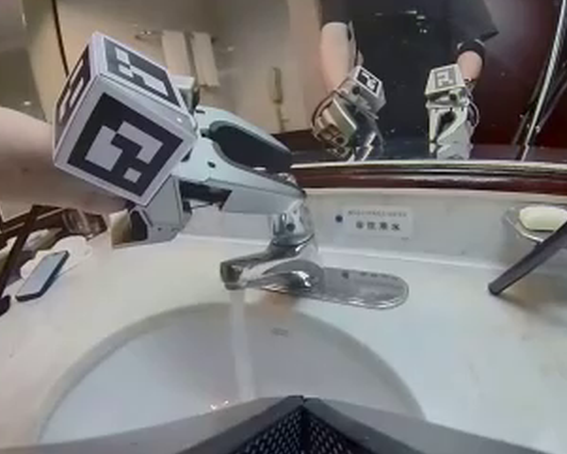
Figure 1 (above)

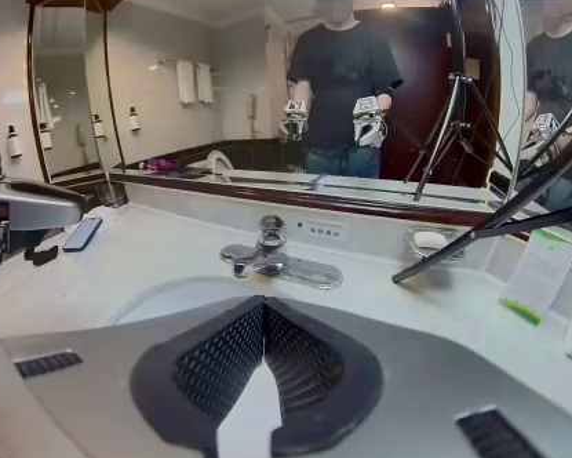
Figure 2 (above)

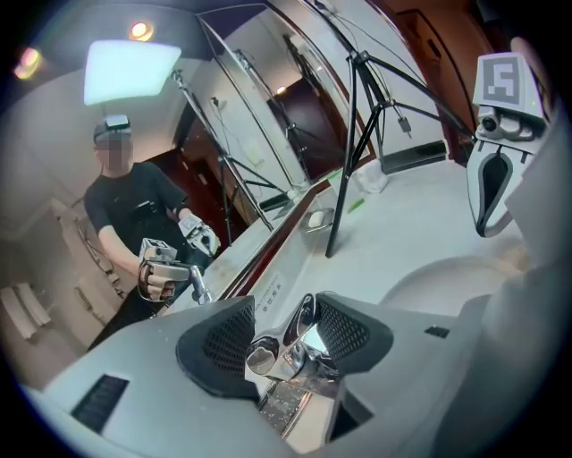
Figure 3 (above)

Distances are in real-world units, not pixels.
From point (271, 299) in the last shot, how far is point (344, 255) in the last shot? around 195 mm
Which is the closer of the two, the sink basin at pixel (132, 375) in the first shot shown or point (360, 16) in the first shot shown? the sink basin at pixel (132, 375) in the first shot shown
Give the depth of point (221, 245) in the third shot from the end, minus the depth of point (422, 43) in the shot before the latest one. -457 mm
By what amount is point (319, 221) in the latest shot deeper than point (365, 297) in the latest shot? around 128 mm
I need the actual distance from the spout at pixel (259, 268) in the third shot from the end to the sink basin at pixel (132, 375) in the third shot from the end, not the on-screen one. around 221 mm
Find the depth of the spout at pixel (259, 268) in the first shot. around 279 mm
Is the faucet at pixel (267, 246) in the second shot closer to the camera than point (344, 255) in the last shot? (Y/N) N
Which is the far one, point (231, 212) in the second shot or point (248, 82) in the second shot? point (248, 82) in the second shot
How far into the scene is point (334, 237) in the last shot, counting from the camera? around 308 mm
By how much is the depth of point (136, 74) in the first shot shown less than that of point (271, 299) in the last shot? 95 mm
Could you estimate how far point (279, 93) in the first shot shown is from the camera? around 1877 mm
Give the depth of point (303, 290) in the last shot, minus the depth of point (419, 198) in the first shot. -58 mm
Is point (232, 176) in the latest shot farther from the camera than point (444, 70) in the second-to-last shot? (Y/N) N
